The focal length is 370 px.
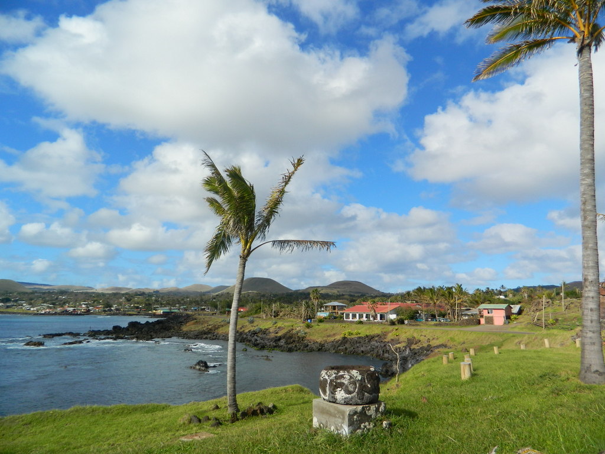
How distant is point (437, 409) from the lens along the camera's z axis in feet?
30.0

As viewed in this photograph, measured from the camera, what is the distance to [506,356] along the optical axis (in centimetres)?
2100

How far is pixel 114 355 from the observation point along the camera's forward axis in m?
57.3

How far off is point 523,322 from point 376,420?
190 ft

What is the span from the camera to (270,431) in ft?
27.3

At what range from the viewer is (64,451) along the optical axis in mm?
12773

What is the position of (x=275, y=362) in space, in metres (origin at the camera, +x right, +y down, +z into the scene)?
(-3.71, 18.73, 51.00)

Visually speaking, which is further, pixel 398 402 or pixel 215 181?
pixel 215 181

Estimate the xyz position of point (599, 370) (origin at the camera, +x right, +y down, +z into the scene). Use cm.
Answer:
(882, 426, 1097)

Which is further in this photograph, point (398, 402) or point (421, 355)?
point (421, 355)

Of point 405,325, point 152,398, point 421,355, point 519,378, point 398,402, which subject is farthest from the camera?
point 405,325

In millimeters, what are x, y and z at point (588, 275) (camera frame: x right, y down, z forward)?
(8911, 1502, 11516)

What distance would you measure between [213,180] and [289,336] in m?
60.8

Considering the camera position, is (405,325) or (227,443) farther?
(405,325)

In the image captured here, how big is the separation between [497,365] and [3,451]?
20544mm

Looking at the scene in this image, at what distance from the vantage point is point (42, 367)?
45.7 m

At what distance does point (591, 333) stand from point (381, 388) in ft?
51.8

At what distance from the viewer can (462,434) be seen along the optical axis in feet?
22.1

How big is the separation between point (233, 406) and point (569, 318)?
51.9 m

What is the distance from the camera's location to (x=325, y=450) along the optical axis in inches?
255

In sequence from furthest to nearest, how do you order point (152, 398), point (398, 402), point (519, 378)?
1. point (152, 398)
2. point (519, 378)
3. point (398, 402)

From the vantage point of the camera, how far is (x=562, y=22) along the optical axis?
12.9 meters

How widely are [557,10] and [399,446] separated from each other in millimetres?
14773
